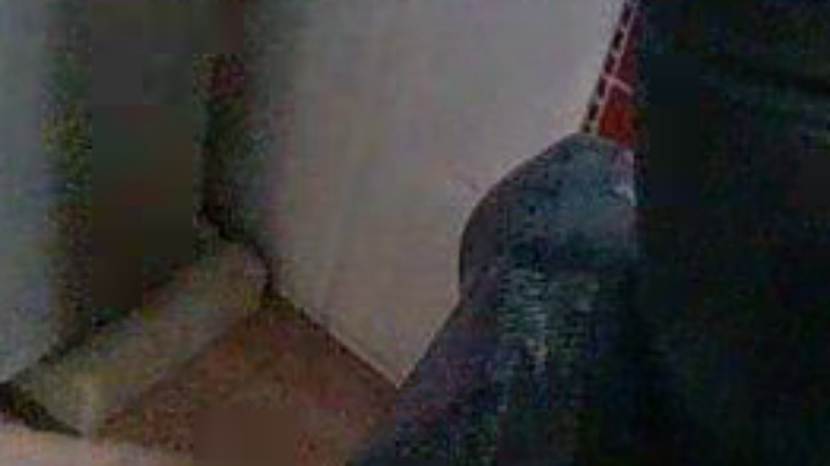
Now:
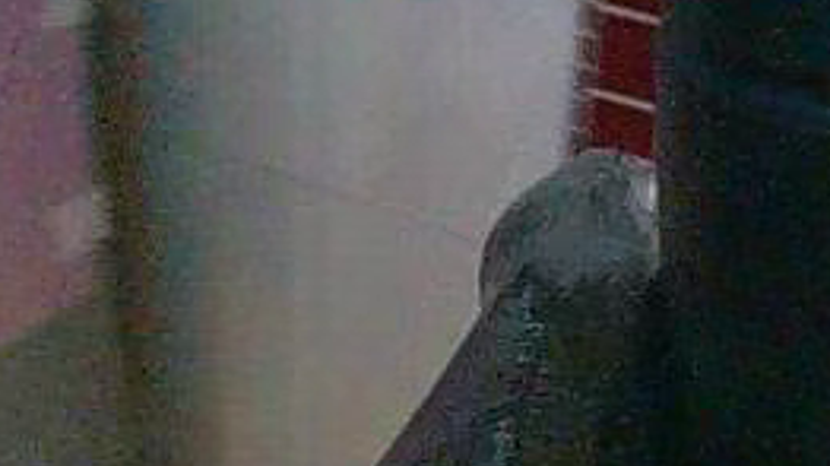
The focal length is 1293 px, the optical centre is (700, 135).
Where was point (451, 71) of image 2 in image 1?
out of view
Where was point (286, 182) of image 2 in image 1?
out of view
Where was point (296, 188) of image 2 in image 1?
out of view
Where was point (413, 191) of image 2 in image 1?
out of view
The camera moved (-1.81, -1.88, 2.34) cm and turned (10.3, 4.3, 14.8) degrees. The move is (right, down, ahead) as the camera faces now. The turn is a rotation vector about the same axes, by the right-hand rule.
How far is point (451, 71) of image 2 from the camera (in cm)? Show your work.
Match in image 1: out of view, so can't triangulate
Depth by eye: about 79.7 cm
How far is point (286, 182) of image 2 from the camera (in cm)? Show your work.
Match in image 1: out of view, so can't triangulate
Depth by eye: about 87.6 cm
